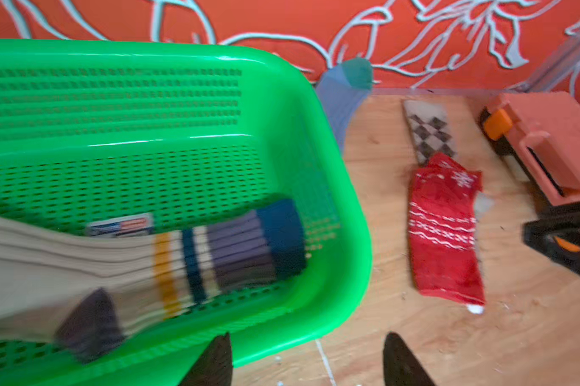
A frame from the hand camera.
Prompt: Report the horizontal and vertical correction that brings the gripper in line with the green basket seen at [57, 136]. (in meters) Round it. Just the number. Positive means right and down.
Response: (-0.24, 0.00)

Prompt: which way to nudge the arm for the red sock seen at [444, 190], left or right
Response: right

Prompt: What forward distance along the approach axis separates the fingertips from the red sock seen at [444, 190] (meters)? Round it. Just the number.
Response: 0.26

Prompt: Is the green basket still farther away than 0.1 m along the line the tool tip is pointing? Reply YES or NO.
Response: YES

